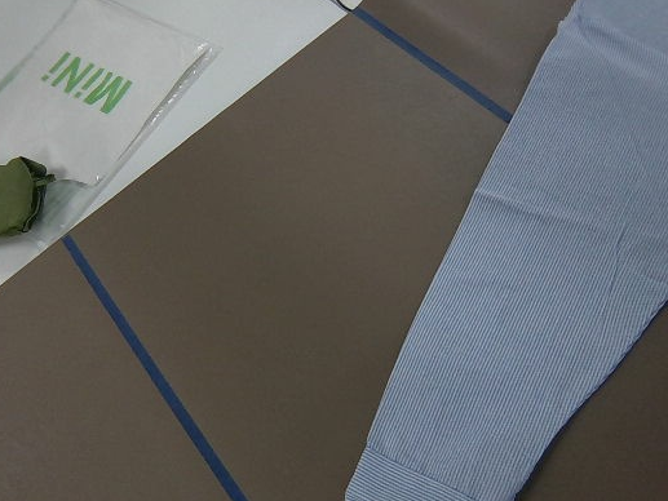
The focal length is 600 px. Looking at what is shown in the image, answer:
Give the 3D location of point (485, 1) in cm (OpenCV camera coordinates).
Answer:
(16.0, -26.3, 64.3)

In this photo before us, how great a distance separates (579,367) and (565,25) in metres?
0.35

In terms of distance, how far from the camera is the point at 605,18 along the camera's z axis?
0.60 metres

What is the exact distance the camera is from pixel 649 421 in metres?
0.43

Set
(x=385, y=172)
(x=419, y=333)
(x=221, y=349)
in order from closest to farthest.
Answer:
(x=419, y=333)
(x=221, y=349)
(x=385, y=172)

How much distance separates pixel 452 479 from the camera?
437mm

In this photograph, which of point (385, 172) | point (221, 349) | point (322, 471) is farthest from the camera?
point (385, 172)

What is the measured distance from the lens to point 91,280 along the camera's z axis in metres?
0.59

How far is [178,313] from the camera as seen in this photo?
0.56 m

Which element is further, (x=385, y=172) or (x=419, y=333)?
(x=385, y=172)

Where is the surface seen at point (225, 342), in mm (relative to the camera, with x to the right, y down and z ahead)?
(-97, 82, 534)

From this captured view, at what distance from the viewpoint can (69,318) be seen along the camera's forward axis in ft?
1.91

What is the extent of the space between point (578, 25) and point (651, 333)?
0.32 metres

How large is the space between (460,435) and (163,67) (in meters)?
0.66

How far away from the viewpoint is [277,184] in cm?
59.8

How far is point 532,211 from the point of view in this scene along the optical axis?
1.722 ft

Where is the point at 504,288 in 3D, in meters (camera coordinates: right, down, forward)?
(0.142, 0.032, 0.500)

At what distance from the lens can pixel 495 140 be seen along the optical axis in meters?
0.57

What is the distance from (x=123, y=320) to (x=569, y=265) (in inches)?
15.87

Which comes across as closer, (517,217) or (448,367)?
(448,367)

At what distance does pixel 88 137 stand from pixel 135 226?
0.928ft

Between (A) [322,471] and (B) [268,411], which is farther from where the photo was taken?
(B) [268,411]

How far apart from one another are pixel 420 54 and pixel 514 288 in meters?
0.28
